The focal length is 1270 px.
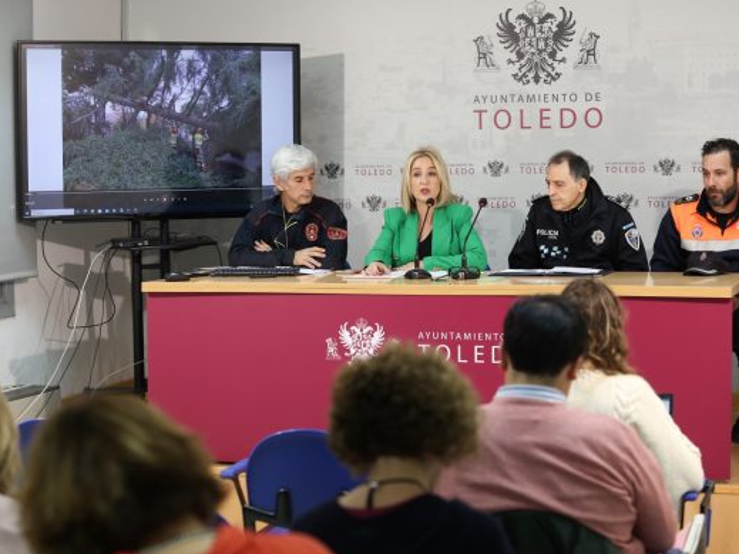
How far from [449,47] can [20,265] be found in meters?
2.36

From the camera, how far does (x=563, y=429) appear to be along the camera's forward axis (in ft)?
7.29

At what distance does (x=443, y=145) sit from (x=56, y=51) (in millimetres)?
1948

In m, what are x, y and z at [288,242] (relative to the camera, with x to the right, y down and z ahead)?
(-0.36, -0.15, 5.63)

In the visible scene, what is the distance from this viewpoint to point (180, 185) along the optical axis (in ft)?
20.0

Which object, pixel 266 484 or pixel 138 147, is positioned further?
pixel 138 147

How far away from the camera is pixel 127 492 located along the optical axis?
130 cm

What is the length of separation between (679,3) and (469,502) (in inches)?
175

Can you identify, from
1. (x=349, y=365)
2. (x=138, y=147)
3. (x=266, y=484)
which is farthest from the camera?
(x=138, y=147)

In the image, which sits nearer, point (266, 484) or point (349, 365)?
point (349, 365)

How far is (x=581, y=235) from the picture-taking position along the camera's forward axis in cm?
537

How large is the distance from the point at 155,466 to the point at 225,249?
5.57 meters

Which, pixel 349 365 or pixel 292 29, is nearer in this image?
pixel 349 365

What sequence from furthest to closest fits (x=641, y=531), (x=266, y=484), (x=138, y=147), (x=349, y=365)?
(x=138, y=147), (x=266, y=484), (x=641, y=531), (x=349, y=365)

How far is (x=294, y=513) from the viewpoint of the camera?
307 cm

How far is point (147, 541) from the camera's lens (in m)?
1.34

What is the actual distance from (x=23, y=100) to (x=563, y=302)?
12.9ft

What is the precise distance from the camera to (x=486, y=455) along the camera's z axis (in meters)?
2.23

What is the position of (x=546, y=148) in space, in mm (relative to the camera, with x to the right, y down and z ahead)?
(873, -634, 6316)

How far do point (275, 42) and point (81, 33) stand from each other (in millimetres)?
984

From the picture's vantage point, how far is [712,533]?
4.36 metres

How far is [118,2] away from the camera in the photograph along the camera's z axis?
6791mm

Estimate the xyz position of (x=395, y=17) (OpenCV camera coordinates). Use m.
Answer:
(0.13, -1.32, 6.48)
